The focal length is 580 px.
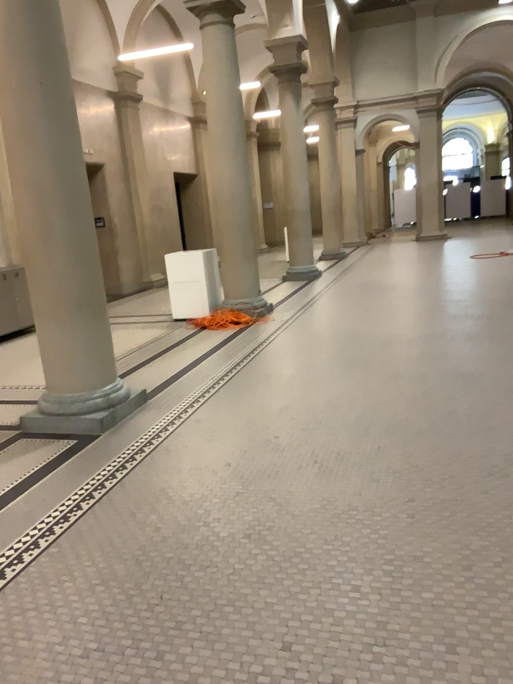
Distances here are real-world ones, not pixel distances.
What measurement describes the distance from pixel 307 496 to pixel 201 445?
3.41 ft

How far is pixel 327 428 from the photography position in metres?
3.95

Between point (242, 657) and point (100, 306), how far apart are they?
3134 mm

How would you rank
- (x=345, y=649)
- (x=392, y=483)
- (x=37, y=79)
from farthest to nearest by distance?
(x=37, y=79), (x=392, y=483), (x=345, y=649)

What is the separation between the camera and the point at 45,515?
10.2 ft

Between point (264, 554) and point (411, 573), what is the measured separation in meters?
0.64

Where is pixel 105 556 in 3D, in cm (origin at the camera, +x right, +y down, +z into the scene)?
(-69, 99, 269)

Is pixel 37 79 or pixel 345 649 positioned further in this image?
pixel 37 79

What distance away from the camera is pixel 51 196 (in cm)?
410

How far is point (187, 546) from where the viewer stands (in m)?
2.72

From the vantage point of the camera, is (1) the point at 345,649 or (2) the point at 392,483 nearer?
(1) the point at 345,649

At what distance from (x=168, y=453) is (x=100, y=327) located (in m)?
1.32

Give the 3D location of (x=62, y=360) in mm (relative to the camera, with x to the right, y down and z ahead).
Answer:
(-1465, 140, 4399)

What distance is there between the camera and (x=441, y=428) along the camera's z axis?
3774 mm

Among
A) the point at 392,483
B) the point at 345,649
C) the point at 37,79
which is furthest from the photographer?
the point at 37,79

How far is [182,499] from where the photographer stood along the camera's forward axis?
317cm

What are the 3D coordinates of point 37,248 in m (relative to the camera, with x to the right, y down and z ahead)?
(-1.58, -0.67, 4.20)

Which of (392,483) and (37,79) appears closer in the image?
(392,483)

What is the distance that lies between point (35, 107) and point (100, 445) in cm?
237

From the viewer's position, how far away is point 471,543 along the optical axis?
99.2 inches

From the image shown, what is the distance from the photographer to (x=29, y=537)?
290 centimetres

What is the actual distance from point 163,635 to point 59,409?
272 cm

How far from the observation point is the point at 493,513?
274 cm
